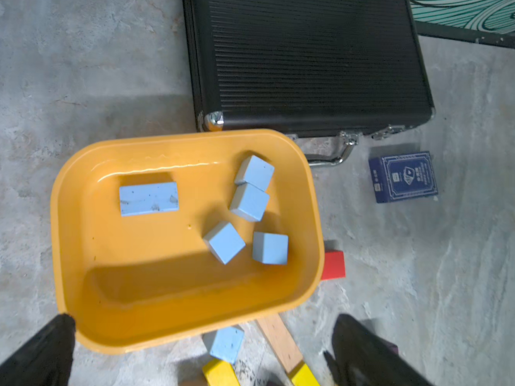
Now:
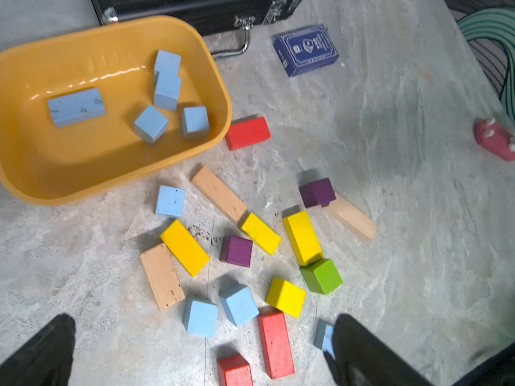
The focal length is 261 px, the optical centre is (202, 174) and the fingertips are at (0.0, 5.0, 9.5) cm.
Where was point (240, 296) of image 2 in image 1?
out of view
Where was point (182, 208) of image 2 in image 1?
[237, 352]
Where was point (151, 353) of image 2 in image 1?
out of view
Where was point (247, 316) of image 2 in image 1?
out of view
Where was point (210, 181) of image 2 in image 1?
[270, 319]
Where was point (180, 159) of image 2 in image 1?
[255, 318]
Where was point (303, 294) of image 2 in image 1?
out of view
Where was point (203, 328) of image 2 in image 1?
out of view
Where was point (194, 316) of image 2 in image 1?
out of view
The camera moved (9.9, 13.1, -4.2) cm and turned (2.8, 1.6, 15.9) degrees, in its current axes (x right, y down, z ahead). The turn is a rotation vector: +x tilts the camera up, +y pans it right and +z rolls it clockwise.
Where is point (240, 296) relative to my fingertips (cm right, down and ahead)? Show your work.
In image 1: out of view, so can't triangulate
Depth ≈ 28.8 cm
Right of the camera ≈ 4.1 cm
Down from the camera ≈ 12.6 cm
Offset = (right, down, depth) - fingertips = (4.1, 12.6, 28.8) - (0.0, 5.0, 9.5) = (4.1, 7.6, 19.3) cm
Is that point where the fingertips would close? no
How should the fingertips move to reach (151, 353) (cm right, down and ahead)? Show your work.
In image 1: out of view, so can't triangulate
Depth ≈ 28.4 cm
Right of the camera ≈ -5.6 cm
Down from the camera ≈ 18.2 cm
Offset = (right, down, depth) - fingertips = (-5.6, 18.2, 28.4) - (0.0, 5.0, 9.5) = (-5.6, 13.2, 18.9) cm
Is that point where the fingertips would close? no
